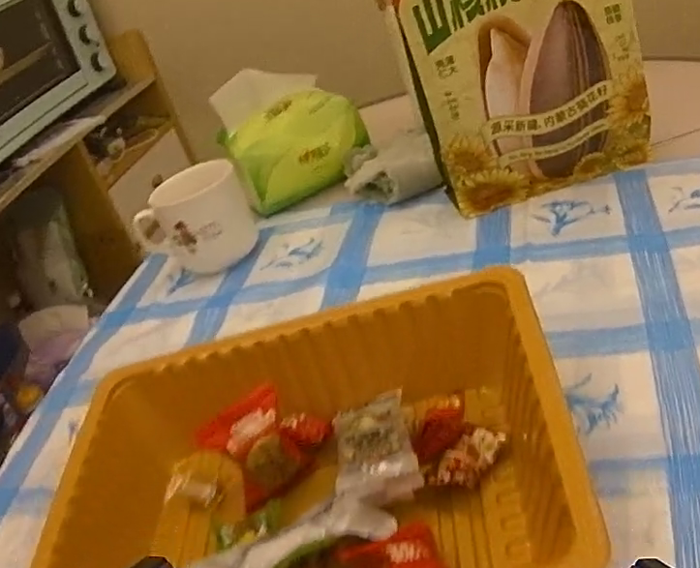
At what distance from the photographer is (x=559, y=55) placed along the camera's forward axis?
54.8 cm

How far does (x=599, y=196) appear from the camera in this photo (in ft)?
1.91

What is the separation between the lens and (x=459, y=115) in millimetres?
560

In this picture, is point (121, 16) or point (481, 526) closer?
point (481, 526)

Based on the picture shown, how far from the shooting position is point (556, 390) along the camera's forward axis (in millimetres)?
319

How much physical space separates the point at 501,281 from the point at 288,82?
1.400 feet

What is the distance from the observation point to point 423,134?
71.6cm

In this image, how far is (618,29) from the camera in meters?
0.54

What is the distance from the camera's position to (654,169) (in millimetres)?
596

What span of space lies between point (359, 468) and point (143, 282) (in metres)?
0.42

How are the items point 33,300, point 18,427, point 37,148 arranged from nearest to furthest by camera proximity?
1. point 18,427
2. point 37,148
3. point 33,300

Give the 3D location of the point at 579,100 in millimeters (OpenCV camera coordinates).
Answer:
(187, -158, 571)

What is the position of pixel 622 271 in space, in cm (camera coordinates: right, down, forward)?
(19.2, -1.2, 49.0)

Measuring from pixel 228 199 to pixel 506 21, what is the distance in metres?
0.29

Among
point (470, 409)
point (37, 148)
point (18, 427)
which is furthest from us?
point (37, 148)

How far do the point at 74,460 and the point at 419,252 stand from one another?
0.32 metres

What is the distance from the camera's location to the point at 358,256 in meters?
0.61

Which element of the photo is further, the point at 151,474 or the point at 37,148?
the point at 37,148

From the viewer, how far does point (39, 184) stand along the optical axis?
1272mm

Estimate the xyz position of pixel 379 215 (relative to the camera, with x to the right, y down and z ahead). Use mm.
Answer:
(26, -63, 664)

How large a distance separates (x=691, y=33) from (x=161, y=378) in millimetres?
1111

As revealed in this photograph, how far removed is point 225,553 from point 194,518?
8.6 cm

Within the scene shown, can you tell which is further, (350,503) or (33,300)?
(33,300)
